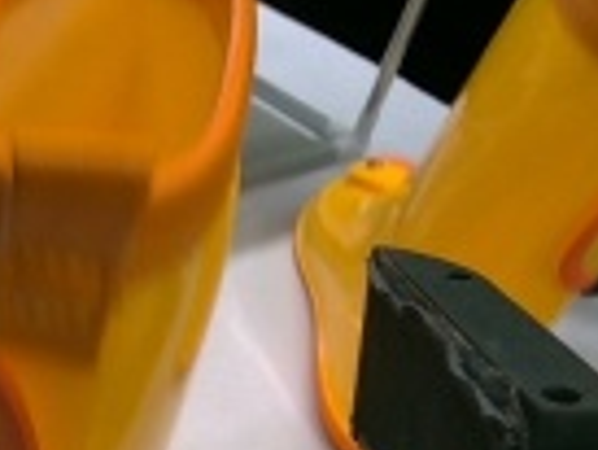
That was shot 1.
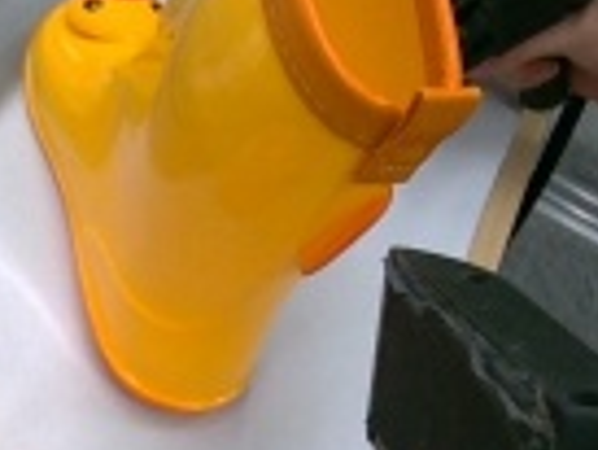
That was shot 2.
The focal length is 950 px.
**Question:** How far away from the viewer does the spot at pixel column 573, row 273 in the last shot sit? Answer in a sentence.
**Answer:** The estimated depth of the spot at pixel column 573, row 273 in the last shot from the camera is 149.8 centimetres.

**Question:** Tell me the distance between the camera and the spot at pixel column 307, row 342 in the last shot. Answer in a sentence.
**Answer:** The camera sees the spot at pixel column 307, row 342 in the last shot at a depth of 41.1 centimetres.

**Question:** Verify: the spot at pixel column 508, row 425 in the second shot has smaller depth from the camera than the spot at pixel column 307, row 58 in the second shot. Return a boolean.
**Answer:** True

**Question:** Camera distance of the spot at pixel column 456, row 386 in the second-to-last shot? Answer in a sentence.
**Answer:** From where the picture was taken, the spot at pixel column 456, row 386 in the second-to-last shot is about 8.9 centimetres away.

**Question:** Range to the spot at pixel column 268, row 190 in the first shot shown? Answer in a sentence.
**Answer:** The depth of the spot at pixel column 268, row 190 in the first shot shown is 53.7 centimetres.

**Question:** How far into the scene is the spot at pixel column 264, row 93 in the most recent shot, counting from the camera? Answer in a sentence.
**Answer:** The estimated depth of the spot at pixel column 264, row 93 in the most recent shot from the camera is 24.7 centimetres.

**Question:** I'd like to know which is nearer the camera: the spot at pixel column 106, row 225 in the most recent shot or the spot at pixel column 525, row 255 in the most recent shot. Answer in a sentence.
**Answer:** Of the spot at pixel column 525, row 255 in the most recent shot and the spot at pixel column 106, row 225 in the most recent shot, the one nearer the lens is the spot at pixel column 106, row 225 in the most recent shot.

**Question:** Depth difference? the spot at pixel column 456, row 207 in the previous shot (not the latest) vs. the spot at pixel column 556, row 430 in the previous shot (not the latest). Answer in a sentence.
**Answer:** Subtracting the depth of the spot at pixel column 556, row 430 in the previous shot (not the latest) from that of the spot at pixel column 456, row 207 in the previous shot (not the latest) gives 23.9 centimetres.

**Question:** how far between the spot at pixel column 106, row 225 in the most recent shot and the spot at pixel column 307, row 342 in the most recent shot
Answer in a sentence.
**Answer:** The direct distance between the spot at pixel column 106, row 225 in the most recent shot and the spot at pixel column 307, row 342 in the most recent shot works out to 10.8 centimetres.

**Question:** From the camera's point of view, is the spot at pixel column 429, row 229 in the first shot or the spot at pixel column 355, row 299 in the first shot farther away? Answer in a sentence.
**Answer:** Of the spot at pixel column 355, row 299 in the first shot and the spot at pixel column 429, row 229 in the first shot, the one farther from the camera is the spot at pixel column 355, row 299 in the first shot.

